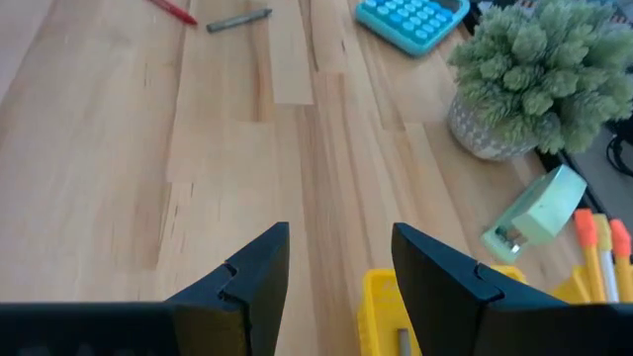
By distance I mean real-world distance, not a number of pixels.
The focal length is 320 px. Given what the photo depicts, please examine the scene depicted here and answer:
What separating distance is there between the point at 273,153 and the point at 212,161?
0.054 metres

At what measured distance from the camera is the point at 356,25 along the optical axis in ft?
1.392

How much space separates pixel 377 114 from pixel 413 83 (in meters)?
0.078

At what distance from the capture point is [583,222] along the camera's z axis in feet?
0.732

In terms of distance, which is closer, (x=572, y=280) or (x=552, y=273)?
(x=572, y=280)

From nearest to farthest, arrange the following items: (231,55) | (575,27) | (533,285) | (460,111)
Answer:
(575,27) → (533,285) → (460,111) → (231,55)

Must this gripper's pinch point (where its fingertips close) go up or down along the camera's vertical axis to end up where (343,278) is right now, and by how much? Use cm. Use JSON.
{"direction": "down", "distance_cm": 5.7}

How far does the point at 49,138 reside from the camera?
262 millimetres

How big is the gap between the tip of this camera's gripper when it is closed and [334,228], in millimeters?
160

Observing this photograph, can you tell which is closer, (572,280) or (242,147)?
(572,280)

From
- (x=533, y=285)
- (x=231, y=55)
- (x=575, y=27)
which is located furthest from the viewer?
(x=231, y=55)

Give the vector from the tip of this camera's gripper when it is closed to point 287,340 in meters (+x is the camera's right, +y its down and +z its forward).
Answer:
(-0.030, 0.090, 0.109)

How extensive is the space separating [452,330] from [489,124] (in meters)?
0.244

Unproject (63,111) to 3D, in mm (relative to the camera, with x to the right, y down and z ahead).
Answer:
(-219, -60, 278)

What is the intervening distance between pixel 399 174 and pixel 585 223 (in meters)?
0.143

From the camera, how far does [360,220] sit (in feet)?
0.908

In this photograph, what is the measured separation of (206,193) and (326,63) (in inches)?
8.25

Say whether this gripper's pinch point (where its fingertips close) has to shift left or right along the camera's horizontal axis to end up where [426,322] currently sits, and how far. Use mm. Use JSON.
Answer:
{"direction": "right", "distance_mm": 18}

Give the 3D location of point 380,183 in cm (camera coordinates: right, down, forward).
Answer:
(6.0, 0.3, 30.0)

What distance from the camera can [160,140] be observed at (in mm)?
280

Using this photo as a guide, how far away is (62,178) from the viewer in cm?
24.6

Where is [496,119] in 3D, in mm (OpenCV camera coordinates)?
(150, -51, 266)

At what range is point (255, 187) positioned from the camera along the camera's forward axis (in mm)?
274

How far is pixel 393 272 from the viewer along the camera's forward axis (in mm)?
196

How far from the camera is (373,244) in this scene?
0.267m

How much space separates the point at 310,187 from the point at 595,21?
26.4 centimetres

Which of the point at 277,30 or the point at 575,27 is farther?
the point at 277,30
